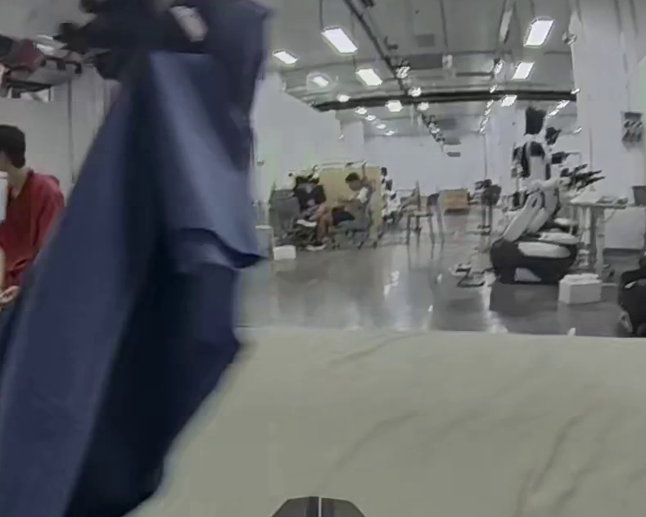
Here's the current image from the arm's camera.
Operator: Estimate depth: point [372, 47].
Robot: 8.11m
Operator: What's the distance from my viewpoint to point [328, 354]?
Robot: 1.00m
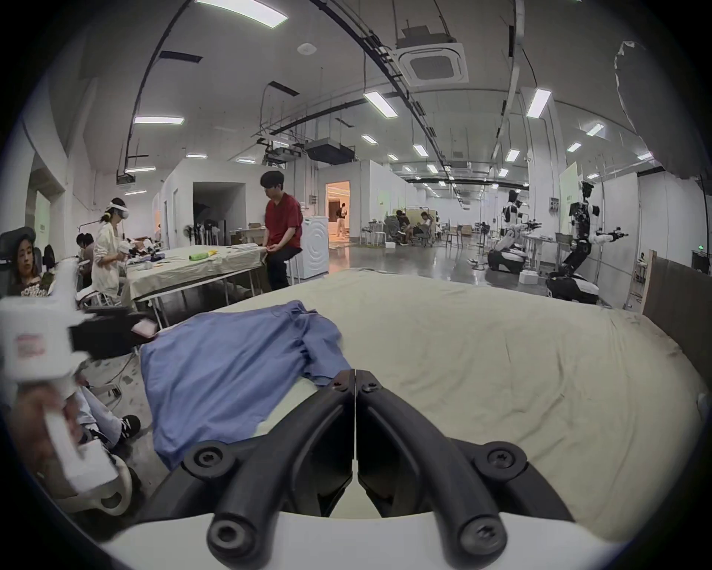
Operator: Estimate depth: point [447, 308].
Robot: 0.68m
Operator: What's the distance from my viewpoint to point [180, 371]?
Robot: 0.30m
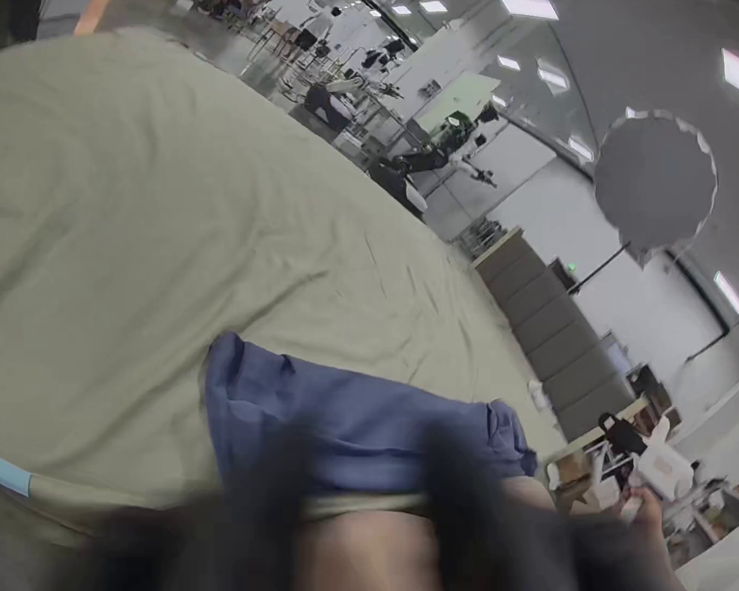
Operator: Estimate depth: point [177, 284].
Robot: 0.26m
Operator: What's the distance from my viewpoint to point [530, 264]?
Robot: 1.52m
